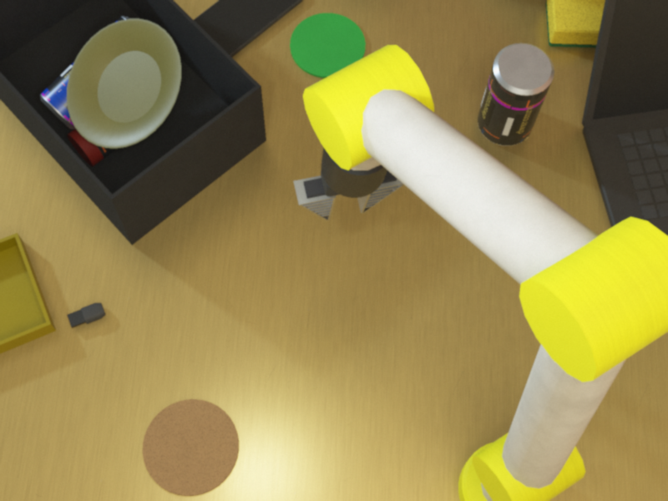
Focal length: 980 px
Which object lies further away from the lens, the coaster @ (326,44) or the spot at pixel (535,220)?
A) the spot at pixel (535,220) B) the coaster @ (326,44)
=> B
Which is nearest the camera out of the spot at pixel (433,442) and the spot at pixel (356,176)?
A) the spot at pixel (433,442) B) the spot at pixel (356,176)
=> B
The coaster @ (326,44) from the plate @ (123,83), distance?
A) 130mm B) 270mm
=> B
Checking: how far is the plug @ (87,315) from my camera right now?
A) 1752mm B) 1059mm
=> B
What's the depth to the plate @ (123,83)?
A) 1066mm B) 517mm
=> A
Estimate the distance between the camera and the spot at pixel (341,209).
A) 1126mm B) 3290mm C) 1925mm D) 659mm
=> A
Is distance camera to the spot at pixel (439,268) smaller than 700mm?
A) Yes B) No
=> B
